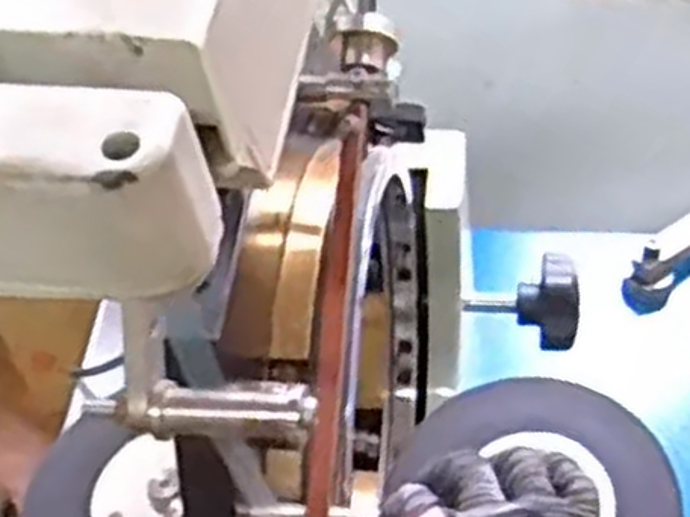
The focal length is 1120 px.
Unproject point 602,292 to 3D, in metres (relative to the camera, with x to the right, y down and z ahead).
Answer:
(0.198, 0.026, 0.841)

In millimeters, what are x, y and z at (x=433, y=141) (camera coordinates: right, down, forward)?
(52, -69, 655)

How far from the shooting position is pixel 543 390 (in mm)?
517

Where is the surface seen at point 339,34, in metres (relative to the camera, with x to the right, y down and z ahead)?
(-0.001, -0.090, 0.454)

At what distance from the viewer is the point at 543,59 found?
0.924 meters

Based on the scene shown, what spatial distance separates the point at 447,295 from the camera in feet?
2.224

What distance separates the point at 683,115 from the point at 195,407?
737 millimetres

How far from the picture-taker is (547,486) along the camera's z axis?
17.86 inches

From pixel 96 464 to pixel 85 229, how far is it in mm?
370

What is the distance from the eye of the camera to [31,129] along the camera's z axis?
0.174m

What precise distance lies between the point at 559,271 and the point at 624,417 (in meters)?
0.196

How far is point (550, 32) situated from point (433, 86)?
119 millimetres

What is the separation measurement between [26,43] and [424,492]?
30.6 cm

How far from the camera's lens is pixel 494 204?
102.4 centimetres

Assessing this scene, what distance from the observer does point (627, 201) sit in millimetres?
989

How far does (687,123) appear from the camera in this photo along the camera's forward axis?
36.46 inches

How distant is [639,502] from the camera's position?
48.7 cm
